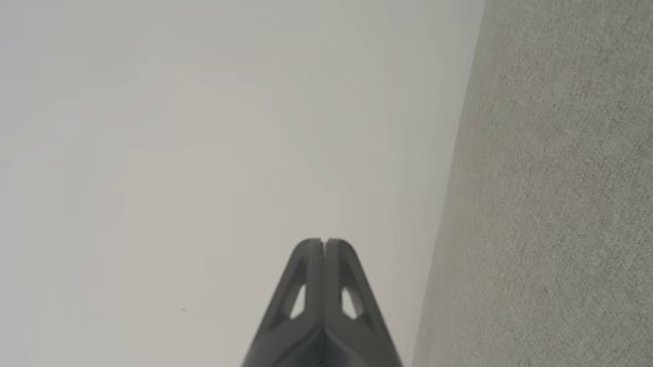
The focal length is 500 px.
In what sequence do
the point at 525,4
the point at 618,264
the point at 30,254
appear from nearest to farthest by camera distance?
the point at 618,264
the point at 525,4
the point at 30,254

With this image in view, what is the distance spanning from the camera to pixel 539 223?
0.837 feet

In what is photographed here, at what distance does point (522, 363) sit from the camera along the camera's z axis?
0.28m

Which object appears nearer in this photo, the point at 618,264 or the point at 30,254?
the point at 618,264

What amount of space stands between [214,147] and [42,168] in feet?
0.59

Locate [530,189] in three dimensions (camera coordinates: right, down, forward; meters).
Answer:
(0.108, 0.003, 0.265)

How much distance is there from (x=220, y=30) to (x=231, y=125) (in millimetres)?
99

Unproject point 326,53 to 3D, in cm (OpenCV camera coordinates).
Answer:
(0.0, -13.2, 50.8)

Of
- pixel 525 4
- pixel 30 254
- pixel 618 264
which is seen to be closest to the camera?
pixel 618 264

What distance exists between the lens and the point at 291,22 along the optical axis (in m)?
0.49

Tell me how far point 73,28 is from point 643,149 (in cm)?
47.9

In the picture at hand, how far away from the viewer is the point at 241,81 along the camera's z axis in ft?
1.68

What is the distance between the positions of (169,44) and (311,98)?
153 millimetres

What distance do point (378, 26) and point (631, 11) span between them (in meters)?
0.34

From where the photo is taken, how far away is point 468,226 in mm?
370

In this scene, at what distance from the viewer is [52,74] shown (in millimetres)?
481

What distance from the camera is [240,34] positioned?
0.49 meters

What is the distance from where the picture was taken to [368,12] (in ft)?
1.63

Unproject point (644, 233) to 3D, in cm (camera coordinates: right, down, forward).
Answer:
(11.4, 1.8, 17.9)

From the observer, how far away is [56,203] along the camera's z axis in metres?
0.53

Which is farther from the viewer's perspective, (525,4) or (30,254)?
(30,254)
